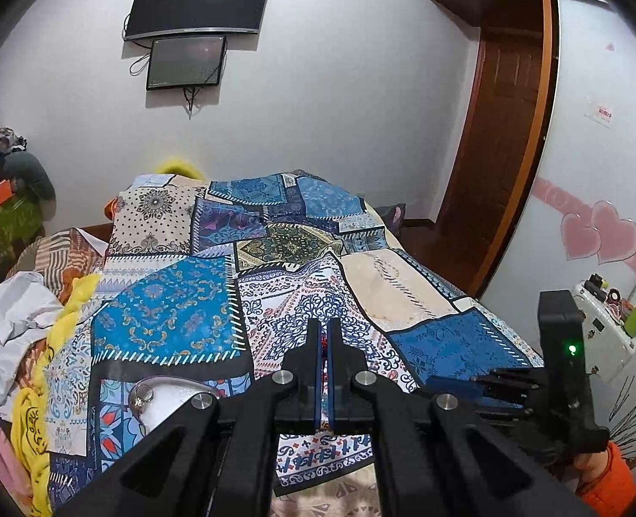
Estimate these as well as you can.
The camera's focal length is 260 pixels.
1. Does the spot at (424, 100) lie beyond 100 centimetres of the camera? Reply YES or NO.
YES.
